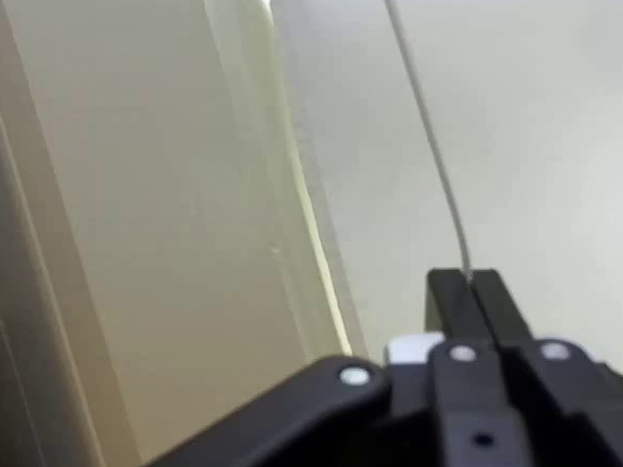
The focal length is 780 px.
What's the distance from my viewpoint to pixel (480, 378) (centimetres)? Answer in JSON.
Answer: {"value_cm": 12.0}
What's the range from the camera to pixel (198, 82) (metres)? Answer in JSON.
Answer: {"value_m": 0.338}
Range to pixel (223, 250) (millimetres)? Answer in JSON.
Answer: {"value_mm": 349}
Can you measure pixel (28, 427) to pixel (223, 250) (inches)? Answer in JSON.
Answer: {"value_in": 10.7}
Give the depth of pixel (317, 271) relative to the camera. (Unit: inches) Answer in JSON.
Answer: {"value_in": 12.3}
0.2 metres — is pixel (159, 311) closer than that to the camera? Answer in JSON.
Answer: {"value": false}
